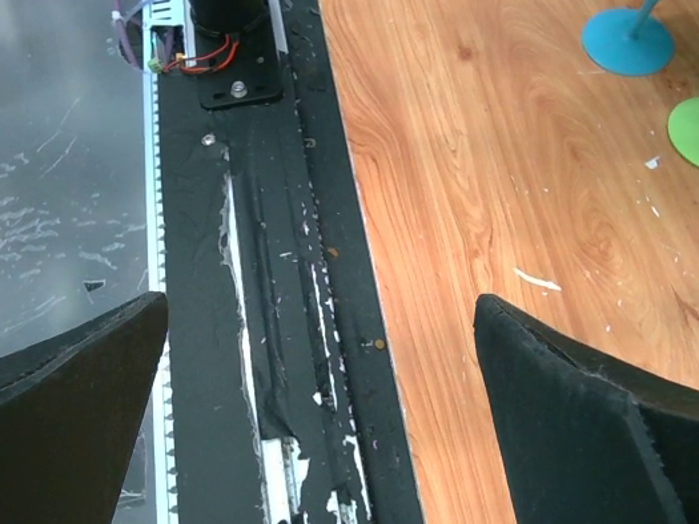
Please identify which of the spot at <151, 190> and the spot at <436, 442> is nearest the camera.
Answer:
The spot at <436, 442>.
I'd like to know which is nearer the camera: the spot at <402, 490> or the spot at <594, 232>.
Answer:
The spot at <402, 490>.
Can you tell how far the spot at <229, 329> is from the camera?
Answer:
~358 mm.
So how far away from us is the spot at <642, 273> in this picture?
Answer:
~363 mm.
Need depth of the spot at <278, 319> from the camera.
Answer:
~361 mm.
